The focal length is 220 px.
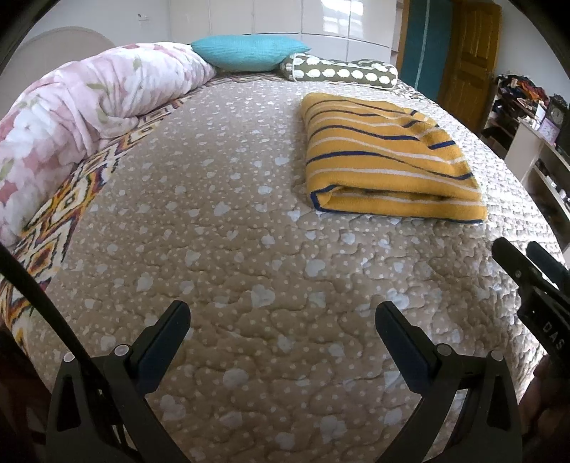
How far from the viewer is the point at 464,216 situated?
7.05 inches

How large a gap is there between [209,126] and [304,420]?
0.41m

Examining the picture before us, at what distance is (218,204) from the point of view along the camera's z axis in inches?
8.12

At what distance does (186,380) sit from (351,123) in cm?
27.4

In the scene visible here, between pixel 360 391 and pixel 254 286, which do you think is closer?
pixel 360 391

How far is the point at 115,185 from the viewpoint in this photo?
9.37 inches

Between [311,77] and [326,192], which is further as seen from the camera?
[311,77]

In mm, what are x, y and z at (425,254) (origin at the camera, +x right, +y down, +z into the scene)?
(129, 14, 169)

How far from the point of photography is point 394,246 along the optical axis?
175 mm

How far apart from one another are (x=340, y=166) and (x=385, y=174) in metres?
0.04

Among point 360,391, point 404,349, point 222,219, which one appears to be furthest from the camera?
point 222,219

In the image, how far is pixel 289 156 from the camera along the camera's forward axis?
0.26m

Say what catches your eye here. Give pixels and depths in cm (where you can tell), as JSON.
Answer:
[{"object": "rolled pink floral duvet", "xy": [82, 107]}, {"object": "beige quilted bed cover", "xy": [232, 249], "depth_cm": 17.3}, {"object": "teal pillow", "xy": [249, 52], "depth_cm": 55.5}]

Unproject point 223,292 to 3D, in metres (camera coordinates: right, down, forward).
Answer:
(-0.042, 0.038, 0.149)

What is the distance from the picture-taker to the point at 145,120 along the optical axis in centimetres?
44.6

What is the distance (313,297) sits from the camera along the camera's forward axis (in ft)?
0.48

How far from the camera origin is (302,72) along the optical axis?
57.9 cm

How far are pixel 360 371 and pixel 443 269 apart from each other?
0.398ft
